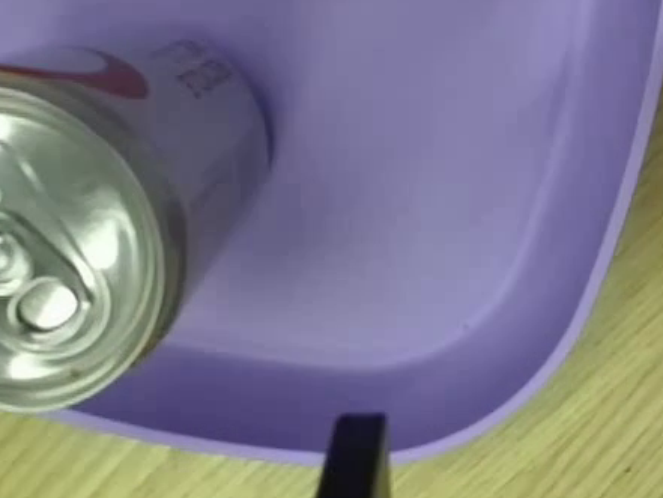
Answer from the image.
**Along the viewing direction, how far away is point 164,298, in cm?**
18.4

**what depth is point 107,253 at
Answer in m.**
0.179

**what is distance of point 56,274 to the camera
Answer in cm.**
18.0

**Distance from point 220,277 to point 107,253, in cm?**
11.6

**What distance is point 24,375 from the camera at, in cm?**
18.5

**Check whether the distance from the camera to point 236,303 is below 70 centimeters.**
yep

